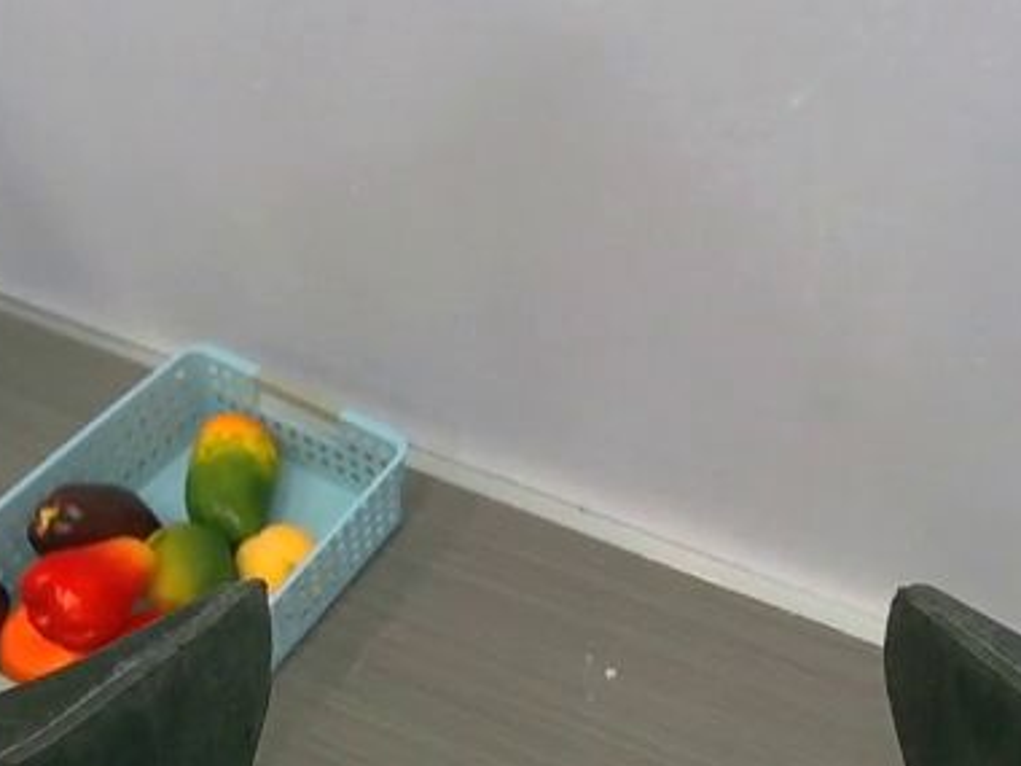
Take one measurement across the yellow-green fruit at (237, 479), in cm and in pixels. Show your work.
Actual span ≈ 6.0 cm
Opposite edges: (190, 469), (271, 487)
Span in the image = √((271 - 190)² + (487 - 469)²) = 83 px
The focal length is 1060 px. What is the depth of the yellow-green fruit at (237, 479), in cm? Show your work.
Distance from the camera = focal length · actual span / span in the image = 1060 · 6.0 / 83 = 76.6 cm
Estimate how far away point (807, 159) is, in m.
0.573
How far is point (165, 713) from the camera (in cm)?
11.2
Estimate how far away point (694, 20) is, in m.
0.545
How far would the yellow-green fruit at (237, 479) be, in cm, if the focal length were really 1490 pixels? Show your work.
Distance from the camera = focal length · actual span / span in the image = 1490 · 6.0 / 83 = 107.7 cm
